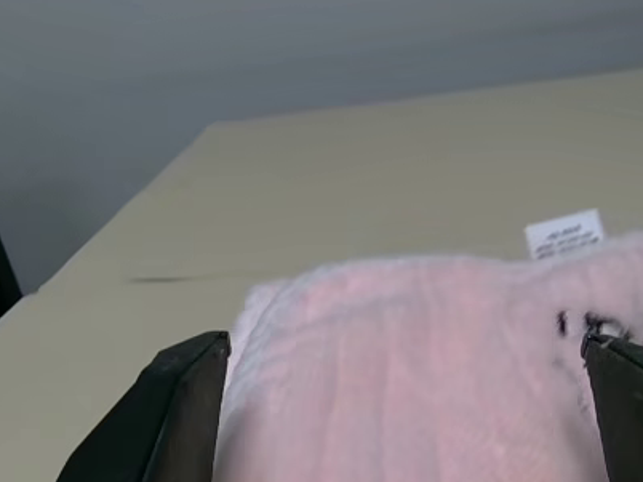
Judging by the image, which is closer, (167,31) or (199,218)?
(199,218)

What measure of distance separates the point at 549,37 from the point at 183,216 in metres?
0.926

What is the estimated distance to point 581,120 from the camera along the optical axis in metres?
0.703

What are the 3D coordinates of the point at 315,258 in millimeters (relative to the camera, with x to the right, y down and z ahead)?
(-4, 14, 453)

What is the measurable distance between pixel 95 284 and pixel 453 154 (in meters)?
0.376

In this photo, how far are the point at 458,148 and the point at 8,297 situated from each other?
2.901 feet

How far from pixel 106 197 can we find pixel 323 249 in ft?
3.887

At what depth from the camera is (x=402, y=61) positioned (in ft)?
4.256

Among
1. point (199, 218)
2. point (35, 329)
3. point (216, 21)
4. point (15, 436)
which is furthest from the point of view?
point (216, 21)

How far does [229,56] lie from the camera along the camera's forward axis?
1355 mm

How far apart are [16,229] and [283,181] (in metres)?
1.185

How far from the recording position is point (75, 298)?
1.490 feet

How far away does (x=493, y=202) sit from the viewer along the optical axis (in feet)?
1.651

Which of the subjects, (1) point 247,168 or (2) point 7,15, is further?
(2) point 7,15

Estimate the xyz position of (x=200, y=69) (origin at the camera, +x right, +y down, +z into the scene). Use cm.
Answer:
(-25.5, -35.9, 137.7)

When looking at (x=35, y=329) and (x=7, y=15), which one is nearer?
(x=35, y=329)

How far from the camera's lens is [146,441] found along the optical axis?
0.272ft

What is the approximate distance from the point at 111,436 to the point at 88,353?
1.023 feet

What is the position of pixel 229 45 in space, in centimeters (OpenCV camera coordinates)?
(-19.0, -40.0, 134.7)

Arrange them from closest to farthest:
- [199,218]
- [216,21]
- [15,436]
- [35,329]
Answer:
[15,436], [35,329], [199,218], [216,21]

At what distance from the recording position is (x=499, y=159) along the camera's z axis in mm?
614

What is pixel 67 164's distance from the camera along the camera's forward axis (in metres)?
1.515

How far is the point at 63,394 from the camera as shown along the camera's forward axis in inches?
13.08
